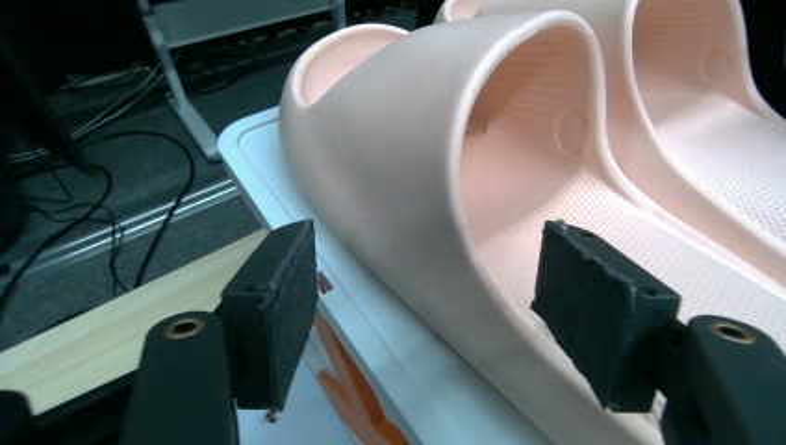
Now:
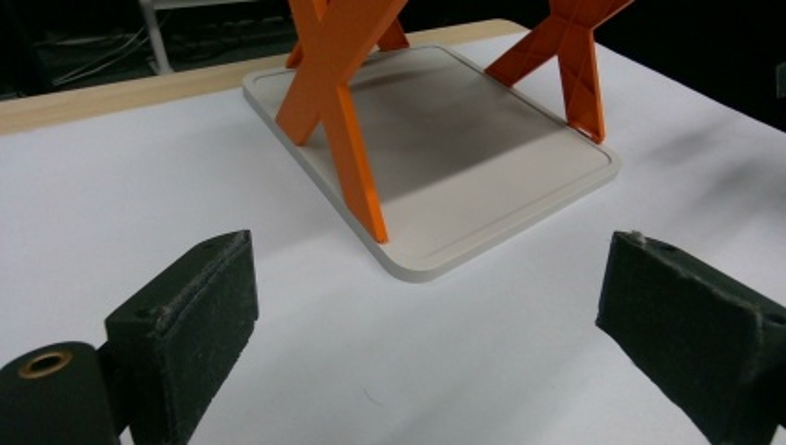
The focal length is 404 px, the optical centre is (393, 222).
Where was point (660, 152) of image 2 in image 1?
hidden
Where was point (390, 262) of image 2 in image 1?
out of view
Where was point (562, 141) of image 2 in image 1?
hidden
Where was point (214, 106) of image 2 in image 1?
hidden
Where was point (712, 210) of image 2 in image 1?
out of view
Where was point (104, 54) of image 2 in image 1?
[125, 93]
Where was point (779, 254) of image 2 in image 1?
out of view
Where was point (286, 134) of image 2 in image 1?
[331, 399]
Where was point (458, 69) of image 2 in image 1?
hidden
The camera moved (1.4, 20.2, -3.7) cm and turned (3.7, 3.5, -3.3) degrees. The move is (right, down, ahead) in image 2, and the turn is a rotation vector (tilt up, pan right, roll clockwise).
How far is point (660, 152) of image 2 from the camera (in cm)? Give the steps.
Same point in image 1: hidden, so can't triangulate
Depth by eye ≈ 38.2 cm
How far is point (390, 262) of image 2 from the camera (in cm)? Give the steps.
Same point in image 1: out of view, so can't triangulate
Depth by eye ≈ 23.7 cm
